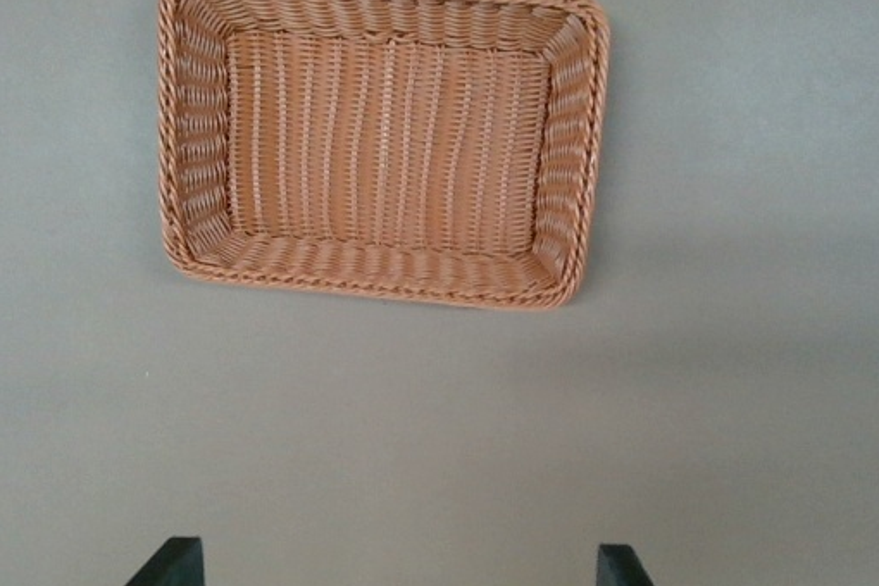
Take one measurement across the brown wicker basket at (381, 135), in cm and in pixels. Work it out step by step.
Physical size ≈ 34.2 cm
Edge pixels: (160, 114), (596, 154)
Size in pixels = √((596 − 160)² + (154 − 114)²) = 438 px
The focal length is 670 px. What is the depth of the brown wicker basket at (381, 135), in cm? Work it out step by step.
Depth = focal length × physical size / size in pixels = 670 × 34.2 / 438 = 52.3 cm
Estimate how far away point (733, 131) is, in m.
0.58
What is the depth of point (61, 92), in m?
0.58
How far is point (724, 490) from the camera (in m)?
0.65
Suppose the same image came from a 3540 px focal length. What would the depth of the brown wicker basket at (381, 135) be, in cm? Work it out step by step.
Depth = focal length × physical size / size in pixels = 3540 × 34.2 / 438 = 276.4 cm
